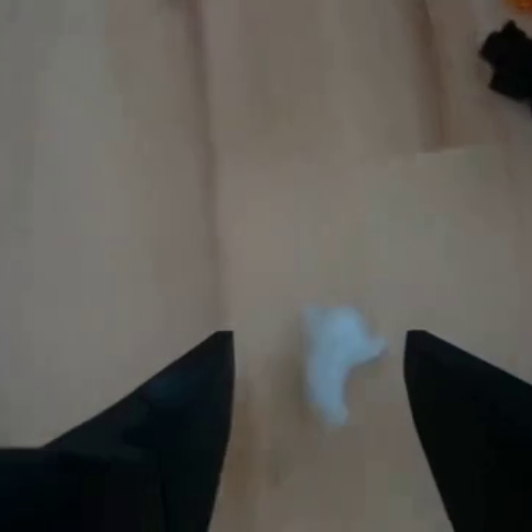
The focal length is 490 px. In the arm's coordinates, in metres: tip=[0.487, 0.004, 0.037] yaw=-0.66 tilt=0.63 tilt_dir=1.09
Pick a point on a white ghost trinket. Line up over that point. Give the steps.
White ghost trinket: pixel (336, 359)
Going straight down, the gripper lands at: (323, 360)
Gap right in the image ≈ 0.004 m
Gap up in the image ≈ -0.001 m
Image right, in the arm's axes = (cos(yaw), sin(yaw)) = (cos(-0.66), sin(-0.66)) = (0.790, -0.613)
Image up, in the arm's axes = (-sin(yaw), cos(yaw)) = (0.613, 0.790)
Move = gap right × image right + gap up × image up = 0.004 × (0.790, -0.613) + (-0.001) × (0.613, 0.790) = (0.003, -0.003) m
Goal = tip + move = (0.487, 0.004) + (0.003, -0.003) = (0.490, 0.001) m
Distance to move = √(0.003² + (-0.003)²) = 0.004 m
Lined up before the move (within 0.02 m)? 0.004 < 0.02, so yes
